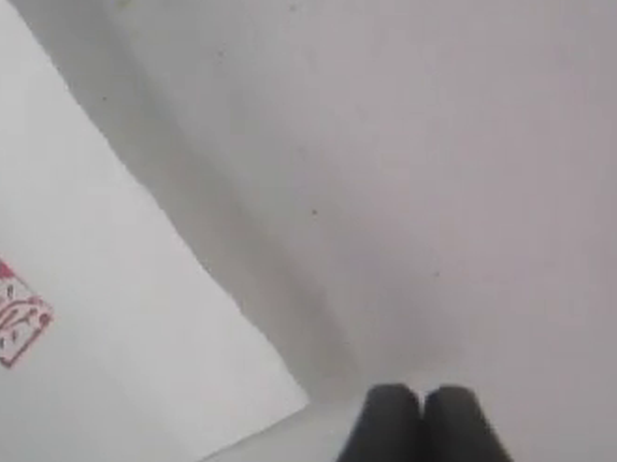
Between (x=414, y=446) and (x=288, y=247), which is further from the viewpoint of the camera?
(x=288, y=247)

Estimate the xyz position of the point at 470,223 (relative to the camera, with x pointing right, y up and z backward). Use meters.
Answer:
(0.037, 0.002, -0.210)

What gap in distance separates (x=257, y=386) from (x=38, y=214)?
0.07 meters

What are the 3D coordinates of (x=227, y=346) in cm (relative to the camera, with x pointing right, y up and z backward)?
(-1.9, -2.8, -22.4)

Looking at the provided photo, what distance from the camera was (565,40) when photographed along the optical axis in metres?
0.20

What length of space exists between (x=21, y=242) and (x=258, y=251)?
0.06 meters

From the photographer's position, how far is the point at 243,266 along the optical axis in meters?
0.22

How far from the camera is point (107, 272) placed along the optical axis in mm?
226

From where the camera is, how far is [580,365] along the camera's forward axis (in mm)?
210

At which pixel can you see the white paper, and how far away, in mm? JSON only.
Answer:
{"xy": [19, 285], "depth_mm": 230}

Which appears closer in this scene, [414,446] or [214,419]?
[414,446]

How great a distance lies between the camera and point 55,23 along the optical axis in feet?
0.72

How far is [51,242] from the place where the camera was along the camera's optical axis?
22.7 centimetres

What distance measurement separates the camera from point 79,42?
0.22m

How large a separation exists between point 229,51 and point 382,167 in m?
0.04

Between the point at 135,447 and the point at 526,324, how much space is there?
0.10m

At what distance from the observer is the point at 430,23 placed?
0.20 meters
